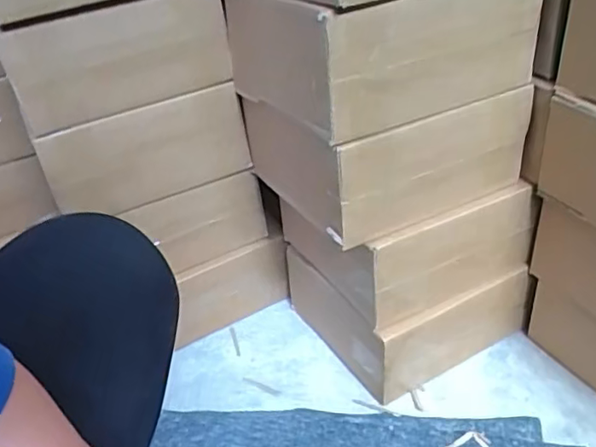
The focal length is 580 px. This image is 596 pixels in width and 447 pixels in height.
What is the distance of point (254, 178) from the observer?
78.7 centimetres

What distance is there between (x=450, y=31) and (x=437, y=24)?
0.02m

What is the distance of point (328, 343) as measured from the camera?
2.775ft

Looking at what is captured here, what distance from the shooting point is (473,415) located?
0.74 m

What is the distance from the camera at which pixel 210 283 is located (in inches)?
32.73

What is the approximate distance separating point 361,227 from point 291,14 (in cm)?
22.7

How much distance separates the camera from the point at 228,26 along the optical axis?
0.72 metres

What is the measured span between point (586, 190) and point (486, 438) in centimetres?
30.6

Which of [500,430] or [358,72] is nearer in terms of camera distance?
[358,72]

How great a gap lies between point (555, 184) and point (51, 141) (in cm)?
57.9

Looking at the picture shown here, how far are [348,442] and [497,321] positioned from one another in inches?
10.32

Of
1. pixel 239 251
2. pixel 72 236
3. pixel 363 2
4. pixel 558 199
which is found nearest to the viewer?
pixel 72 236

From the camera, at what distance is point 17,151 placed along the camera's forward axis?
2.769 feet

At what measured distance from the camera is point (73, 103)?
0.70m

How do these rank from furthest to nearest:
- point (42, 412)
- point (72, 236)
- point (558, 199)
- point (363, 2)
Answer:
point (558, 199) → point (363, 2) → point (72, 236) → point (42, 412)

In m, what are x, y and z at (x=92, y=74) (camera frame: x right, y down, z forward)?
(-0.248, -0.179, 0.686)

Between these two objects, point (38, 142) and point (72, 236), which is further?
point (38, 142)

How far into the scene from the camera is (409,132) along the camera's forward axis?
1.924 ft

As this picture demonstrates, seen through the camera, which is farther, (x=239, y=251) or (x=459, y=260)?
(x=239, y=251)

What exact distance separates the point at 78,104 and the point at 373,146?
1.228ft

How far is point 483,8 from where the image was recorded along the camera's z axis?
1.866ft

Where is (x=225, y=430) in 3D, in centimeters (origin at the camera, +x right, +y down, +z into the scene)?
(-9.3, 26.6, 74.1)

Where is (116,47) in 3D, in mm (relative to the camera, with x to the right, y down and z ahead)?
(-213, -206, 667)
